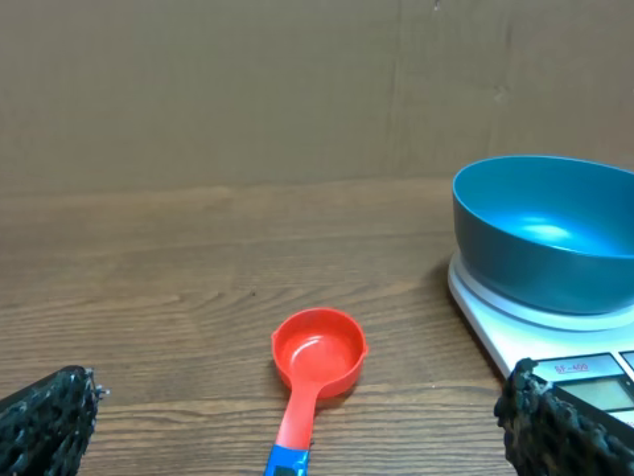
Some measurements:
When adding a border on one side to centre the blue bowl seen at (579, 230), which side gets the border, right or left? right
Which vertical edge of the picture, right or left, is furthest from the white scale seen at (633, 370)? left
